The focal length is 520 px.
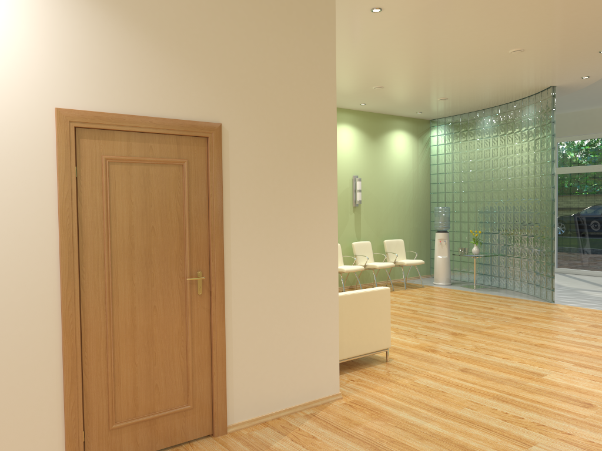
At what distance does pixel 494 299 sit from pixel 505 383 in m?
4.22

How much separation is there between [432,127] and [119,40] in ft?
29.1

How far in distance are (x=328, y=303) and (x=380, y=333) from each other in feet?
3.94

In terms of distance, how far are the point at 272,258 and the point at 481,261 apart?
7.27 metres

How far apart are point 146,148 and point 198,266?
0.83 m

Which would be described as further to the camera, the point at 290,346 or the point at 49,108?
the point at 290,346

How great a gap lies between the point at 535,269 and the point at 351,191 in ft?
11.3

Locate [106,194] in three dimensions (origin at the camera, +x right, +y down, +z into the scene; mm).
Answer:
(-1148, -185, 3072)

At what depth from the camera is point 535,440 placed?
3.42 m

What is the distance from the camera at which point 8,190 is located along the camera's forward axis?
2.77 m

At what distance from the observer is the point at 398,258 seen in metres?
10.2

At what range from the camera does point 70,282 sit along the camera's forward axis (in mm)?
2945

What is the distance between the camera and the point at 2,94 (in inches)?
108

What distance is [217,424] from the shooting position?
353cm

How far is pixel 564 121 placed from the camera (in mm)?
11310

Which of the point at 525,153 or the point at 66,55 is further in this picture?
the point at 525,153

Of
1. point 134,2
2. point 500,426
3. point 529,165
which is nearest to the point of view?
point 134,2

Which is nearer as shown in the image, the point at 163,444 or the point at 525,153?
the point at 163,444

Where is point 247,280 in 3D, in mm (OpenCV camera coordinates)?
(-378, 386, 3665)

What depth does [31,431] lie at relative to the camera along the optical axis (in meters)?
2.86

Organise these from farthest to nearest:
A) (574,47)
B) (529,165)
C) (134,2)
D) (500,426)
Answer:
(529,165) > (574,47) > (500,426) > (134,2)

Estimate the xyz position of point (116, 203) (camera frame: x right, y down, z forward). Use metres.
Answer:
(-1.11, -0.13, 3.12)

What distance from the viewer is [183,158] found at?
133 inches
